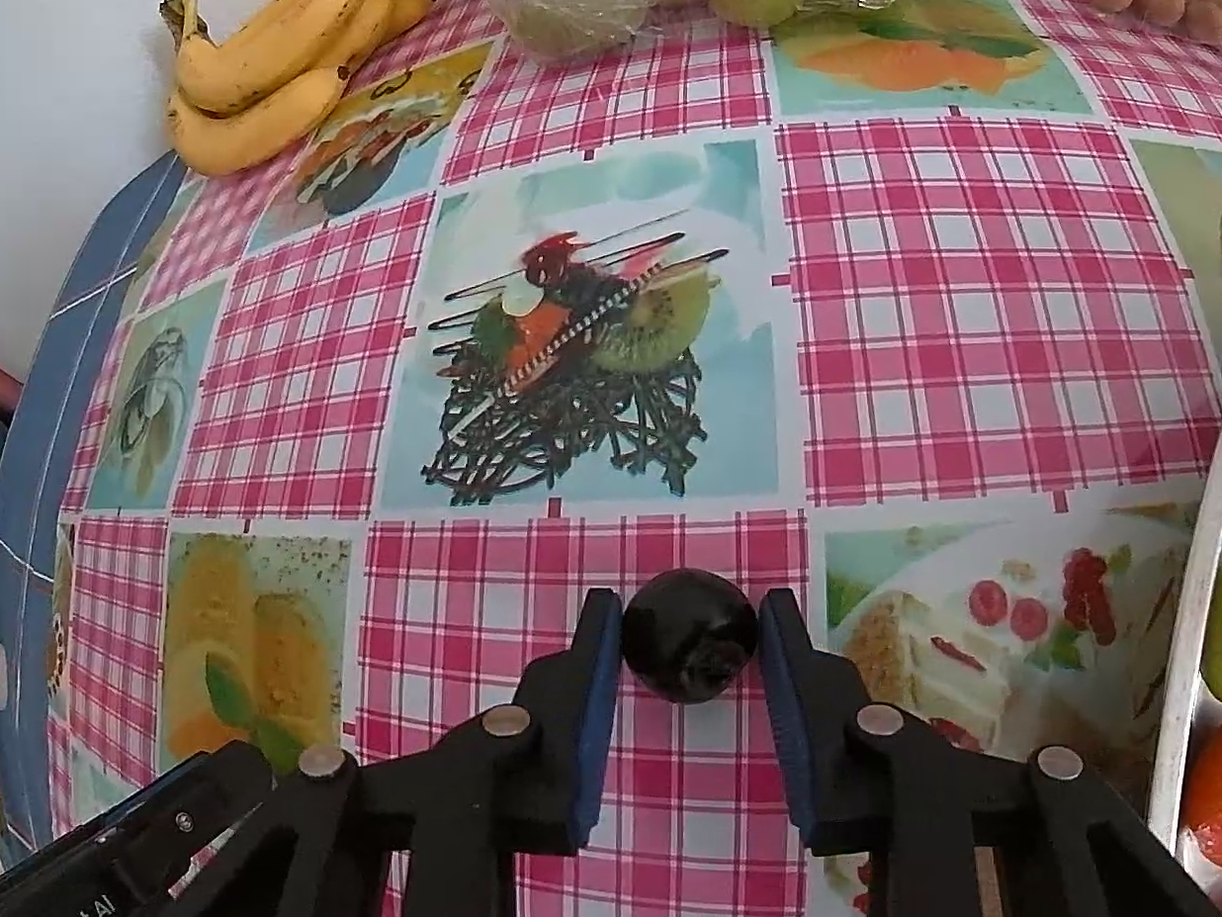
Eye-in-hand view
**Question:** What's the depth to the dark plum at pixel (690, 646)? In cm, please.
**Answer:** Estimated at 11.0 centimetres.

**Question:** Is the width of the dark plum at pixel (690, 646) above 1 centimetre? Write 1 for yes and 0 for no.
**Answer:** 1

